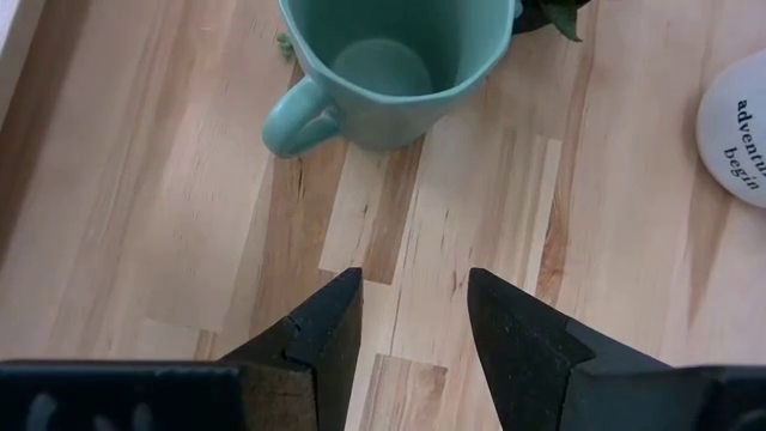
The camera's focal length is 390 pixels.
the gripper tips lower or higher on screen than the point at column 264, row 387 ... Higher
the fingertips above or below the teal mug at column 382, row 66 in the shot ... Below
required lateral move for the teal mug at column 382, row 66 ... Left
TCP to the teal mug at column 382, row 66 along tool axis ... 16 centimetres
